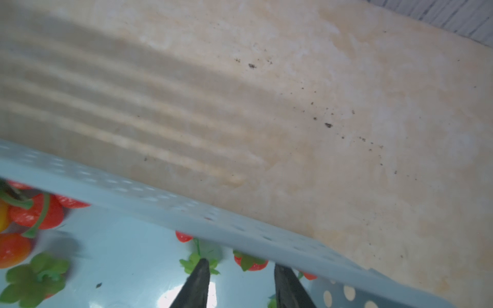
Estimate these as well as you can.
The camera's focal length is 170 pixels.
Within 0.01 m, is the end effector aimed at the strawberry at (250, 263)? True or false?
False.
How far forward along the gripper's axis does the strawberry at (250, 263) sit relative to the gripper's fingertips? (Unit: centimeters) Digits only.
1.7
